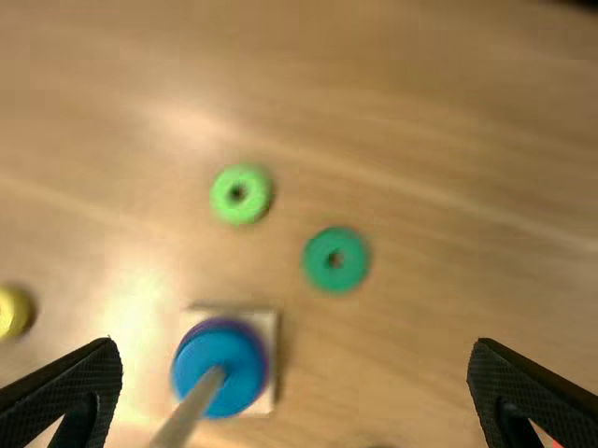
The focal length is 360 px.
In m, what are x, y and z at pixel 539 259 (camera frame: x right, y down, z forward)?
(0.235, 0.032, 0.342)

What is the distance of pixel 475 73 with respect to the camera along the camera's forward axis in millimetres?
359

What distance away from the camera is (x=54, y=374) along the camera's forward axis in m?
0.072

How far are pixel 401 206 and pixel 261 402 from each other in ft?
0.705

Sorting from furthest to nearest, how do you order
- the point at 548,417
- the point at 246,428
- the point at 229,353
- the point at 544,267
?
the point at 544,267 → the point at 246,428 → the point at 229,353 → the point at 548,417

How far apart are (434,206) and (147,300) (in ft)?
0.925

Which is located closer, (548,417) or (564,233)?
(548,417)

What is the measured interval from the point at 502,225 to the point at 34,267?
44.1cm

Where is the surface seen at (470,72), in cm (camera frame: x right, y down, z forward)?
(17.7, -15.4, 35.9)

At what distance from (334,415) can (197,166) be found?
0.261 metres

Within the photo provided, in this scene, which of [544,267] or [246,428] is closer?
[246,428]

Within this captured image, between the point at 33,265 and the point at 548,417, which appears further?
the point at 33,265

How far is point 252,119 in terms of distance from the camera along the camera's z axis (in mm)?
349

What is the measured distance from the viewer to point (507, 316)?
1.102ft

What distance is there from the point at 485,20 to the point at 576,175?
0.181 metres

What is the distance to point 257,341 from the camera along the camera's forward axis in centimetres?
28.9

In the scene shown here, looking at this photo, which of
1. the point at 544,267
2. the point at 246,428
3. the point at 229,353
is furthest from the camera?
the point at 544,267

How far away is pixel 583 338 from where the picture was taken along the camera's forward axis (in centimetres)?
33.6

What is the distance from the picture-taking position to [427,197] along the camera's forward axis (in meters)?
0.346

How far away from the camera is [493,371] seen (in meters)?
0.082

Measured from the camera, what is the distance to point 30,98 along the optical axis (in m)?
0.347

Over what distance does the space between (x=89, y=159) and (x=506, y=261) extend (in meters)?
0.408

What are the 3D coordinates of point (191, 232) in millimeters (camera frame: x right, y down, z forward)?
(-95, 7, 337)
